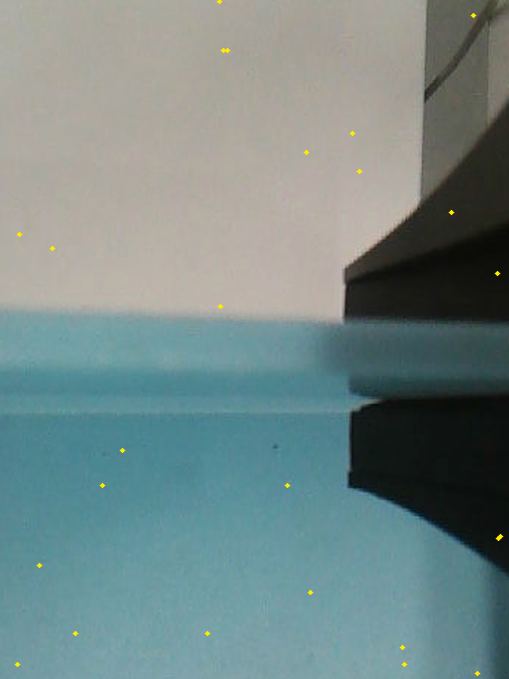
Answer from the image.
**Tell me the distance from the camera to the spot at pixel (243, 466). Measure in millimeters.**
219

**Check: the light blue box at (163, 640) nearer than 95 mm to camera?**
no

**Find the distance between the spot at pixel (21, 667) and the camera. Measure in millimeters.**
192

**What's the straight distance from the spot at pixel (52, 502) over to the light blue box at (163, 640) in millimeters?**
50

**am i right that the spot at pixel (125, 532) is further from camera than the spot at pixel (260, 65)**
no

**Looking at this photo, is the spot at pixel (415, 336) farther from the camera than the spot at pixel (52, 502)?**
no

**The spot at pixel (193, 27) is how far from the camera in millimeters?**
271

